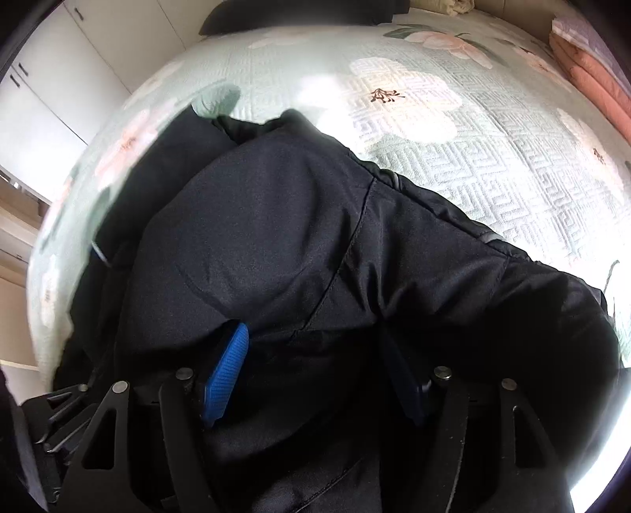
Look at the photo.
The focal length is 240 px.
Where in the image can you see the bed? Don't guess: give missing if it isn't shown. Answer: <453, 129>
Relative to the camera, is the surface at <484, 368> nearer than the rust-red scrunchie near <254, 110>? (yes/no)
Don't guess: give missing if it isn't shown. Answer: missing
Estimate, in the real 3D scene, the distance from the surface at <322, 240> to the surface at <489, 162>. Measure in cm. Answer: ~22.2cm
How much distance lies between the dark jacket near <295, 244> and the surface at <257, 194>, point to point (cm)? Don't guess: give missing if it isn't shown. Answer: ~3.6cm
